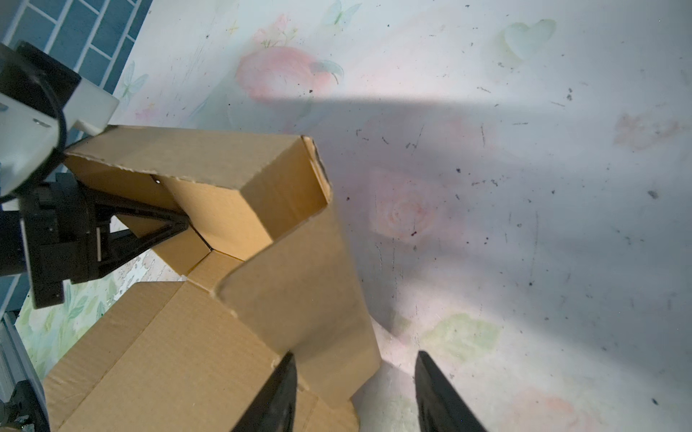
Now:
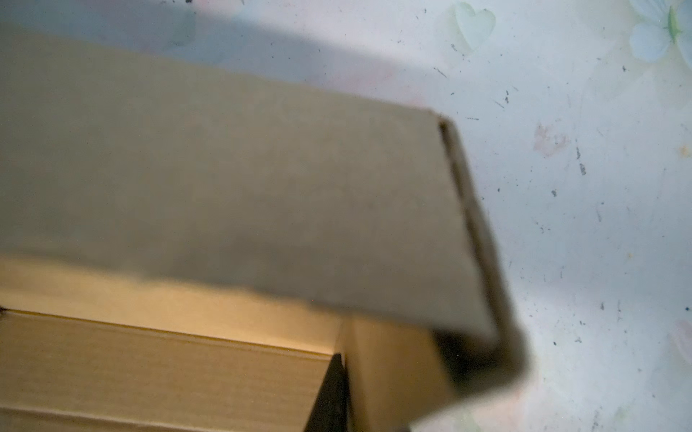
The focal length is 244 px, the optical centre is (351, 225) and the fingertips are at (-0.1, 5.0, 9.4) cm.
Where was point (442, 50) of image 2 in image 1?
[487, 70]
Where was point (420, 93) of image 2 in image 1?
[461, 111]
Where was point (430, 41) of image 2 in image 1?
[474, 67]
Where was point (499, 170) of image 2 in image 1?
[556, 171]
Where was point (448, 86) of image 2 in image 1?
[491, 100]
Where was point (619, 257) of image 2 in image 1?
out of view
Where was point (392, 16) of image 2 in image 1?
[440, 58]
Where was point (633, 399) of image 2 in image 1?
out of view
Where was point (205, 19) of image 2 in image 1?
[317, 99]
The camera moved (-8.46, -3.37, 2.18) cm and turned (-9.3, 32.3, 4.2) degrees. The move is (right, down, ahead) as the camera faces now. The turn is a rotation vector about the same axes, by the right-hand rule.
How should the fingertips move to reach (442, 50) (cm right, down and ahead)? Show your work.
Same point in image 1: (487, 70)
Lens distortion: small
Without the rotation = (487, 70) rotated by (9.3, -32.3, -4.2) degrees = (331, 28)
Parallax in x = 331 - 442 = -111 px
Pixels from centre = 331 - 351 = -20 px
Depth = (focal length * move right - pixels from centre * move ahead) / parallax = (244 * (-8.46) - (-20) * 2.18) / (-111) = (-2064.24 - (-43.6)) / (-111) = -2020.64 / (-111) = 18.2 cm
Right of the camera ≈ 6.7 cm
Down from the camera ≈ -12.3 cm
Offset = (right, down, depth) - fingertips = (6.7, -12.3, 18.2) - (-0.1, 5.0, 9.4) = (6.8, -17.3, 8.8) cm
Is that point where the fingertips would close? no
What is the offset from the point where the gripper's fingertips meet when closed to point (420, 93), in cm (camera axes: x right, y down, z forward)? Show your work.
Same point in image 1: (461, 111)
Lens distortion: small
Without the rotation = (461, 111) rotated by (9.3, -32.3, -4.2) degrees = (309, 66)
Parallax in x = 309 - 420 = -111 px
Pixels from centre = 309 - 351 = -42 px
Depth = (focal length * move right - pixels from centre * move ahead) / parallax = (244 * (-8.46) - (-42) * 2.18) / (-111) = (-2064.24 - (-91.56)) / (-111) = -1972.68 / (-111) = 17.8 cm
Right of the camera ≈ 5.0 cm
Down from the camera ≈ -9.1 cm
Offset = (right, down, depth) - fingertips = (5.0, -9.1, 17.8) - (-0.1, 5.0, 9.4) = (5.1, -14.1, 8.4) cm
Is that point where the fingertips would close? no
